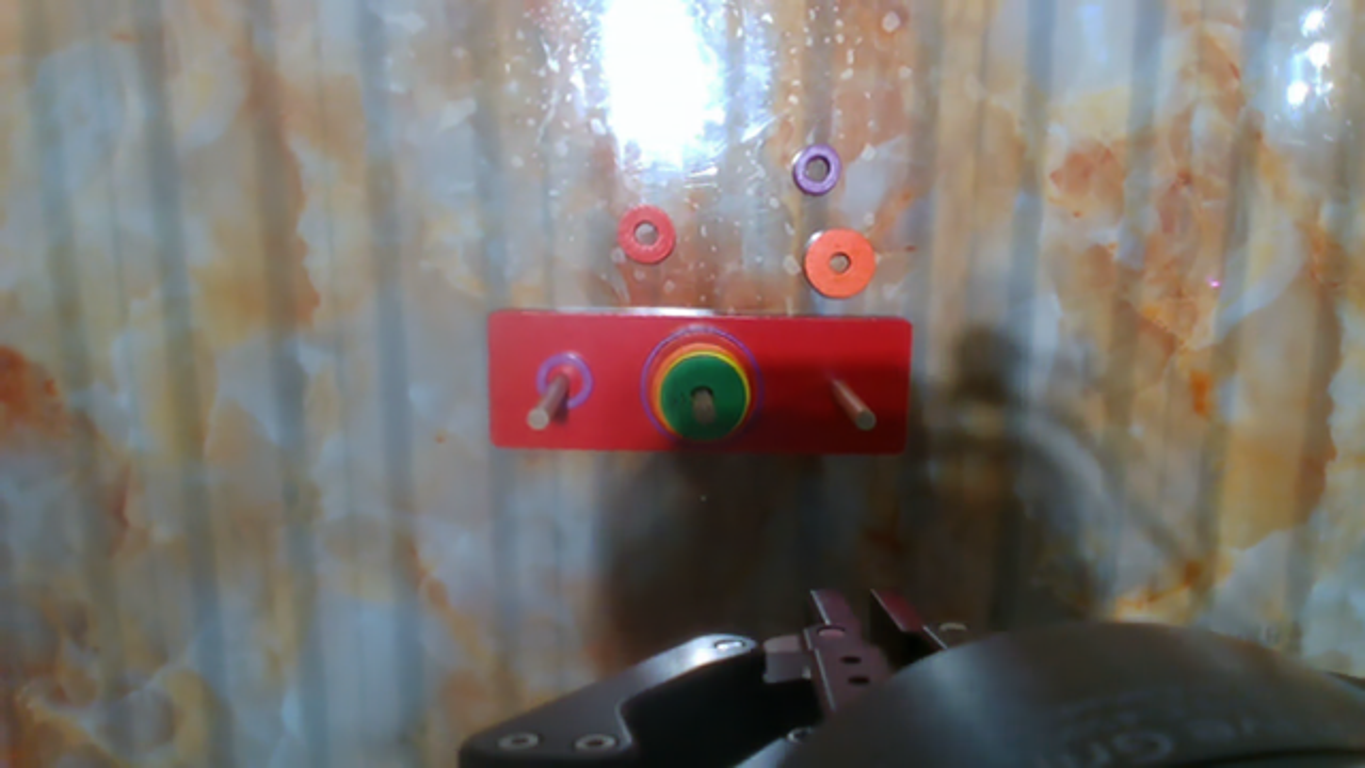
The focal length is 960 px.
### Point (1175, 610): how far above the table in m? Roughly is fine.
approximately 0.00 m

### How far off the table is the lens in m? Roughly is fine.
approximately 0.42 m

